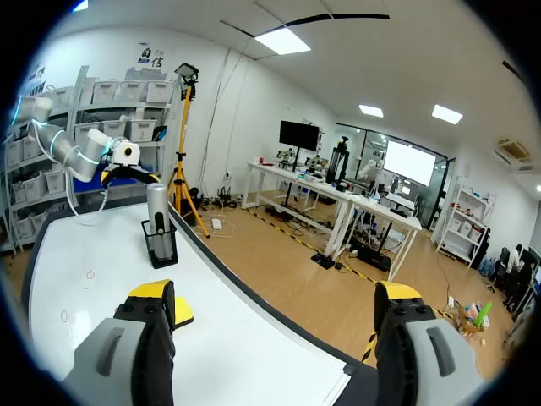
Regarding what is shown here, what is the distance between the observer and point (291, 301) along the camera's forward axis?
125.9cm

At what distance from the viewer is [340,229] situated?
194.3 cm

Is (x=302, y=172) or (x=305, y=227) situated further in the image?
(x=305, y=227)

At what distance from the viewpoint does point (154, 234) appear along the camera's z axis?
0.314 m

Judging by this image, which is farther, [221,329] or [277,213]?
[277,213]

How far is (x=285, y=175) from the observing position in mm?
2096

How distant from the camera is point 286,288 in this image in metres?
1.386

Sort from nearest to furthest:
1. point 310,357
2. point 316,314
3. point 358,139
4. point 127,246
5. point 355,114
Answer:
point 310,357
point 127,246
point 316,314
point 355,114
point 358,139

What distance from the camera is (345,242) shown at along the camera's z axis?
222.9cm

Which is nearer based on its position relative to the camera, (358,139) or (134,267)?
(134,267)

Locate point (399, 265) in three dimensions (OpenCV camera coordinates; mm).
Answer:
(1237, 577, 1385)

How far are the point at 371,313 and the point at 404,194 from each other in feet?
4.400

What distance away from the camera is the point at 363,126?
4804 millimetres

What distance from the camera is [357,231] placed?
2.568 meters

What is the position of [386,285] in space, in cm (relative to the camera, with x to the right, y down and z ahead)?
(6.2, 4.4, 7.8)

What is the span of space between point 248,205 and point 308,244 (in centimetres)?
121.4

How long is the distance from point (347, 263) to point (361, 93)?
3427mm

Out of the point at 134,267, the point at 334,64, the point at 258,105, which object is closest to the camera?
the point at 134,267

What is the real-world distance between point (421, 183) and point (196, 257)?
2112mm

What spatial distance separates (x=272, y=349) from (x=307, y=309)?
1131mm

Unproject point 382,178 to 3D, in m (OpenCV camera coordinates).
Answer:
(1.351, -0.353, 1.927)

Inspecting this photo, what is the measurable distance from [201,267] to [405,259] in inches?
111.36

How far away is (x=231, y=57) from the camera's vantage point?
2127 millimetres
